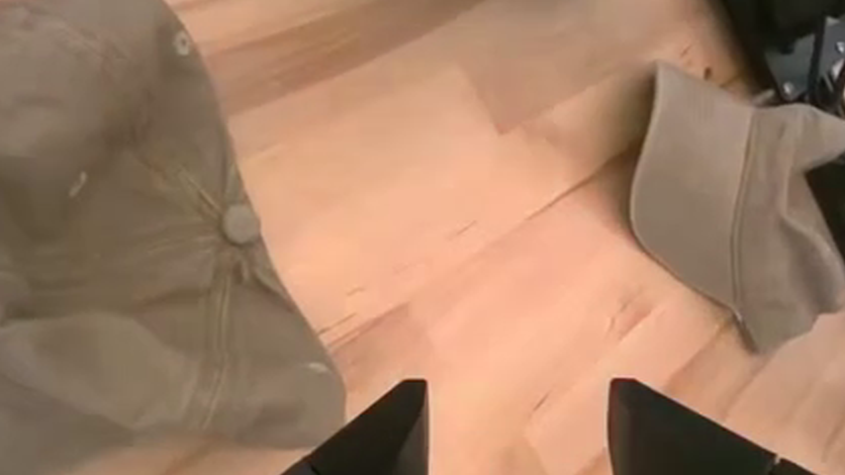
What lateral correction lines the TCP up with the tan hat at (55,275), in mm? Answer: left: 160
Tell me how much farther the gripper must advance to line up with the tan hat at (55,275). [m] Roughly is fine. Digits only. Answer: 0.13
